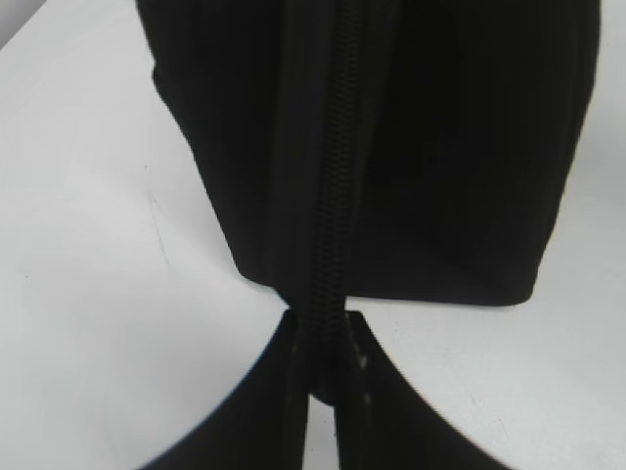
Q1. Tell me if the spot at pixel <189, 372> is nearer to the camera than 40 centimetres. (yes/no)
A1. yes

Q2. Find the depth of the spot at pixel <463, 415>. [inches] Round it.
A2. Looks like 8 inches.

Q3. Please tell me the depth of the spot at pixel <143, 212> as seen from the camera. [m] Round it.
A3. Maybe 0.27 metres.

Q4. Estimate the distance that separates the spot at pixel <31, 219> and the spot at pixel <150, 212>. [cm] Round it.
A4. Approximately 7 centimetres.

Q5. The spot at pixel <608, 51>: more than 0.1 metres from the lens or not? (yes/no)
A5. yes

